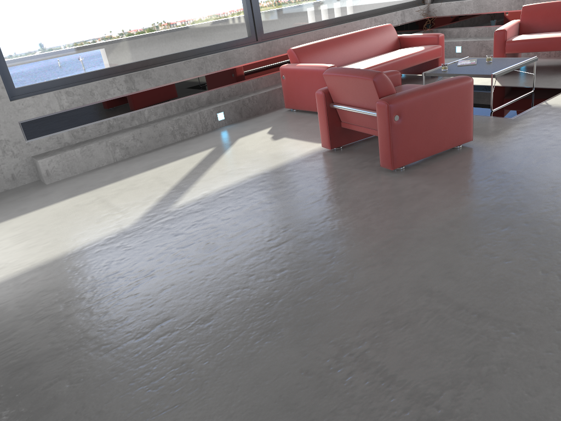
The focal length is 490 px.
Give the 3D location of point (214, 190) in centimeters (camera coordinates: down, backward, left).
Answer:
(-19, -470, 64)

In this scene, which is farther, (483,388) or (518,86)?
(518,86)

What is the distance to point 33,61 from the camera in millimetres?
5762

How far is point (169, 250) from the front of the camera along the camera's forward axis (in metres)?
3.67

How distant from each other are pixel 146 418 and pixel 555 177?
3409 mm

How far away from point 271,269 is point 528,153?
270 cm

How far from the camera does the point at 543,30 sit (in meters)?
7.37

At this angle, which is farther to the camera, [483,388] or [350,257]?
[350,257]

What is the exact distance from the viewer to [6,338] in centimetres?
293

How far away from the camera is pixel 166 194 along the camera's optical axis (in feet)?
15.8

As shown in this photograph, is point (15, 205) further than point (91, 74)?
No

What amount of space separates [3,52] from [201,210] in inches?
130

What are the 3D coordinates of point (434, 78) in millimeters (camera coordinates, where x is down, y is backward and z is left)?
(-2128, -7846, -2482)

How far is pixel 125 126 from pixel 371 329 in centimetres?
503

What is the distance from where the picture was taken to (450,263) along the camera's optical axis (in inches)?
115

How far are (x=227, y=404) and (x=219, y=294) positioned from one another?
91cm

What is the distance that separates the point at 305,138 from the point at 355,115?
1.12m

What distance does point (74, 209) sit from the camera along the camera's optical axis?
4.80 m

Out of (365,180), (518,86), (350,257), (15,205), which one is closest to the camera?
(350,257)

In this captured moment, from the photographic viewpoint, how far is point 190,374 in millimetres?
2396

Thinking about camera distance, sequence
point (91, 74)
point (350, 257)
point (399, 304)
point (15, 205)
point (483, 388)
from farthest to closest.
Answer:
point (91, 74)
point (15, 205)
point (350, 257)
point (399, 304)
point (483, 388)

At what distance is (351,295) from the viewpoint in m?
2.80

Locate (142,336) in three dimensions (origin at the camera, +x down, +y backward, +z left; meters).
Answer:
(0.71, -2.74, 0.78)
